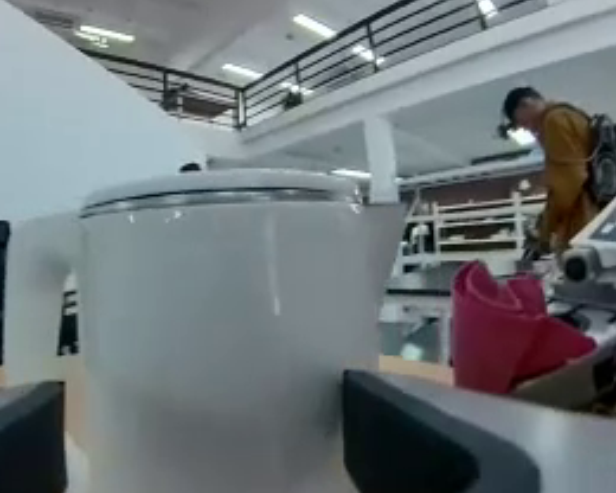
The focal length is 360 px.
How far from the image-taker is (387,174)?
166.00 inches

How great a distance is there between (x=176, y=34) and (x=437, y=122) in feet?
20.793

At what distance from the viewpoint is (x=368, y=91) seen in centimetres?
422.5

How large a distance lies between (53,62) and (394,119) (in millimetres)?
3928

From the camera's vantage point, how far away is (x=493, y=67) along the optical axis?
341.0cm

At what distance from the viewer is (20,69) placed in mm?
2007

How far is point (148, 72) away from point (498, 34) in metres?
5.133

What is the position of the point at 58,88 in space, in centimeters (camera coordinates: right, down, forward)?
(-199.9, -129.6, 227.3)

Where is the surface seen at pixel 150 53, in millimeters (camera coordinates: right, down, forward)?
(-3795, -4917, 7614)

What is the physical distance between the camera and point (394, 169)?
14.030ft

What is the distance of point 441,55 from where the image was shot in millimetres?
3630

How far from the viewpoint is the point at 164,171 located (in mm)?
3135

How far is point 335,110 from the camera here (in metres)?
4.687

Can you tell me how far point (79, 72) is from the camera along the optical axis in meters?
2.414

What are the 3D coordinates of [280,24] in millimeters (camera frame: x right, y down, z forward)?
(-394, -4809, 6988)

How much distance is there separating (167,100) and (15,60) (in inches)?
126.88
